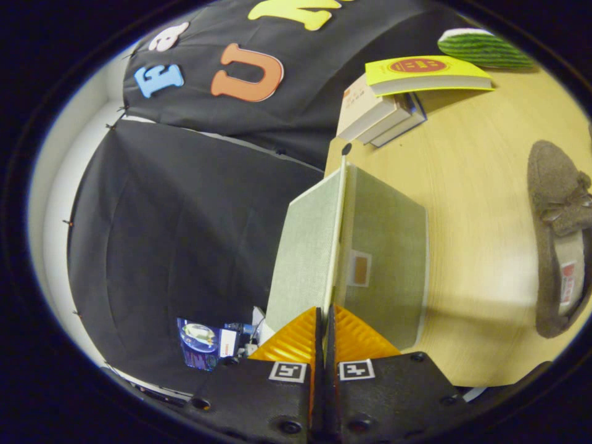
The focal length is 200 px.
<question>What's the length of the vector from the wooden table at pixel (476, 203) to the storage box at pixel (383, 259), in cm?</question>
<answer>Approx. 17.3cm</answer>
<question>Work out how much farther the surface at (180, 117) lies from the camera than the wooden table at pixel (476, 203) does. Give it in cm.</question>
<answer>Approx. 63.2cm</answer>
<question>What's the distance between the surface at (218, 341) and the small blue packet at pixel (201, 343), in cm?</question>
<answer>Approx. 10.0cm</answer>
